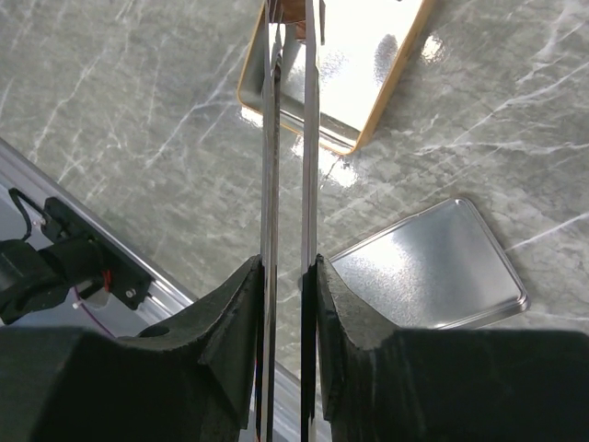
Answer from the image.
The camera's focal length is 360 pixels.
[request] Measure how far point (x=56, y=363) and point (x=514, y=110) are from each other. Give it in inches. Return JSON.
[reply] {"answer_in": 12.7}
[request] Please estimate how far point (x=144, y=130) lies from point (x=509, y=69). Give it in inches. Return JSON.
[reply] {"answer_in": 14.7}
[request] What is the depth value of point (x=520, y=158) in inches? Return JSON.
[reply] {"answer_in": 11.2}
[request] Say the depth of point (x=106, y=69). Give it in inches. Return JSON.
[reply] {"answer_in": 16.5}
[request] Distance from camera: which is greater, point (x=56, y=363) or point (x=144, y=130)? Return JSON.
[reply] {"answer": "point (x=144, y=130)"}
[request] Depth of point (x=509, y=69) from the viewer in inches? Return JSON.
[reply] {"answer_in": 10.7}
